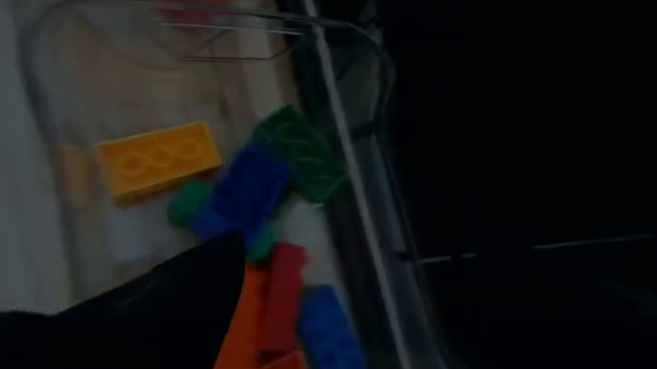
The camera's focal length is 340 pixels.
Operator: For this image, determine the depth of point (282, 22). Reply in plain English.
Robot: The range from the camera to point (282, 22) is 29.4 centimetres.
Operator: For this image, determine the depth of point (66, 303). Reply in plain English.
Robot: The range from the camera to point (66, 303) is 19.0 centimetres.
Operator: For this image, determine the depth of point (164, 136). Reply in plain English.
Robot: The range from the camera to point (164, 136) is 20.6 centimetres.
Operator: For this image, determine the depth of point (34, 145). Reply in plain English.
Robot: The range from the camera to point (34, 145) is 19.9 centimetres.
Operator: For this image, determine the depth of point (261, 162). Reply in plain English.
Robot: The range from the camera to point (261, 162) is 21.5 centimetres.
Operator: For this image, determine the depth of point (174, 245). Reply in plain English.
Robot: The range from the camera to point (174, 245) is 22.1 centimetres.
